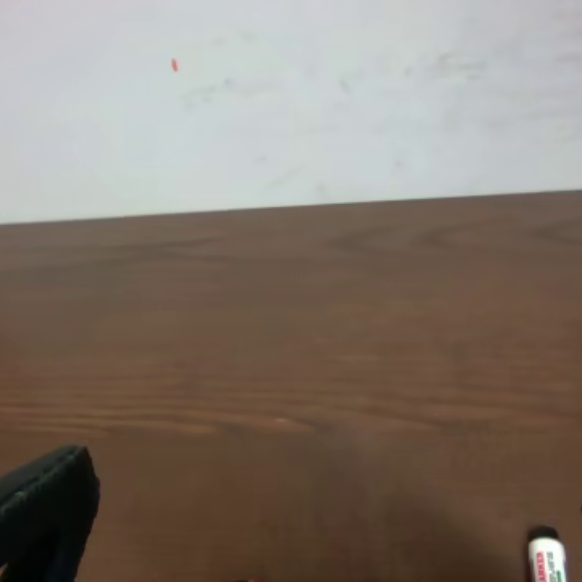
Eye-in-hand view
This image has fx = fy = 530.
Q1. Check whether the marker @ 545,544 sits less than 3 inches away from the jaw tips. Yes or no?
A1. No

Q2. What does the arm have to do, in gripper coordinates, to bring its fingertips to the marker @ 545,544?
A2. Right: 3.8 inches, down: 5.4 inches, forward: 3.7 inches

